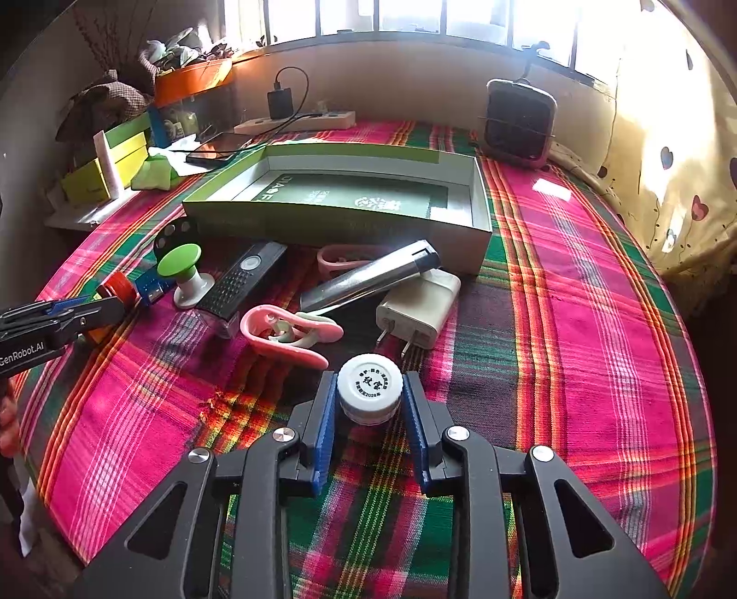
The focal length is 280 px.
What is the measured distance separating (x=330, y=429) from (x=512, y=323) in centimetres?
12.3

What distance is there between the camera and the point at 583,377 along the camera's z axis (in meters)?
0.124

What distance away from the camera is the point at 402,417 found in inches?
4.68

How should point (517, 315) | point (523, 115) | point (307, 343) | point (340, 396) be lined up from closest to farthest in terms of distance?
1. point (340, 396)
2. point (307, 343)
3. point (517, 315)
4. point (523, 115)

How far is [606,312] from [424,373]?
0.157 meters

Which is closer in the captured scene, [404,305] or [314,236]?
[404,305]

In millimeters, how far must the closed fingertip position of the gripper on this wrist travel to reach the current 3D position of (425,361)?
31

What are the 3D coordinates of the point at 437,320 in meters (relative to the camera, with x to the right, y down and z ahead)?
(0.034, 0.005, 0.132)

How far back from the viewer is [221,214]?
19.2 cm

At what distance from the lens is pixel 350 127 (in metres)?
0.460

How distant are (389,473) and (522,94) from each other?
46.2 cm

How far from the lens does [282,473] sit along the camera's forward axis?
0.207 feet

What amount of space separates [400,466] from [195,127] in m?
0.765

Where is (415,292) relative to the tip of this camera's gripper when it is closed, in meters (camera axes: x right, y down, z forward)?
(0.024, -0.045, 0.013)

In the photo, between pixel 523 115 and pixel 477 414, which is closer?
pixel 477 414

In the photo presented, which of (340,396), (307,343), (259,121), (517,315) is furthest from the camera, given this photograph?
(259,121)

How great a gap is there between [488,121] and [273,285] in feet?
1.281

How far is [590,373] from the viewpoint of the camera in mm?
126

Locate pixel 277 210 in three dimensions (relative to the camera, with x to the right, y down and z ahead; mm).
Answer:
(-61, -67, 179)

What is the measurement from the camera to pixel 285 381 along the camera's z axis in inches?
5.13

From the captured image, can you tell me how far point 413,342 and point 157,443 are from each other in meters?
0.144

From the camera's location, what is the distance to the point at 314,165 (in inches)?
11.51

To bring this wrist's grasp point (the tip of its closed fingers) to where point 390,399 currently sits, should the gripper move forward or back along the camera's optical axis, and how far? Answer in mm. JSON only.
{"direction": "back", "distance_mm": 22}

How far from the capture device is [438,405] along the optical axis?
0.092m

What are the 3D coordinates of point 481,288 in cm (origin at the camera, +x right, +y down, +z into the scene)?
(7.4, -1.4, 17.2)

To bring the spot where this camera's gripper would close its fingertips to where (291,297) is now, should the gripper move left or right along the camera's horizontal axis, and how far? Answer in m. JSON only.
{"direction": "left", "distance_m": 0.047}

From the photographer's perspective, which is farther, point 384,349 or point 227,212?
point 227,212
